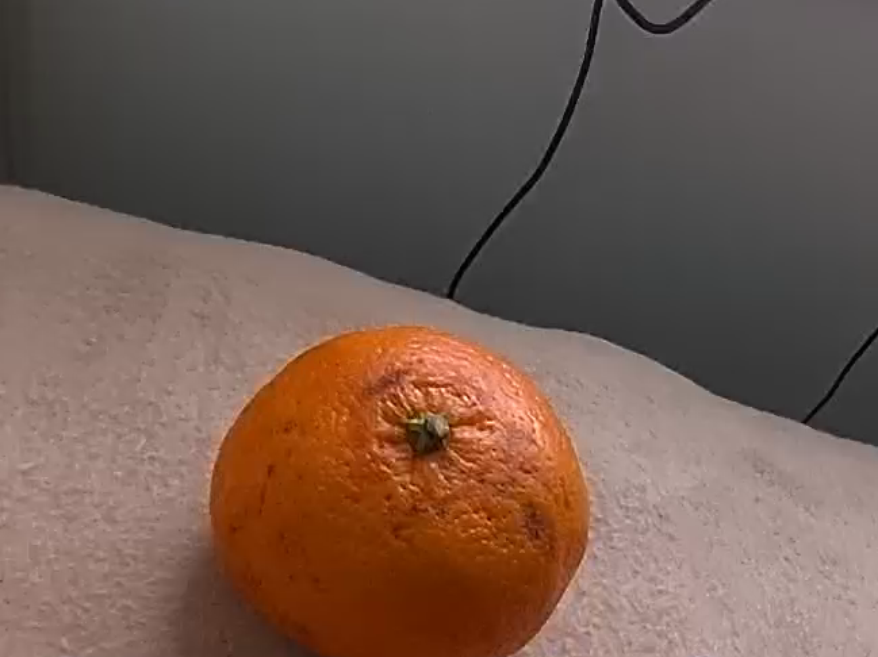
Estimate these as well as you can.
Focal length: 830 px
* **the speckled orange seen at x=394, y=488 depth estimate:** 0.138 meters.
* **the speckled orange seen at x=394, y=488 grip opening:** 0.068 meters.
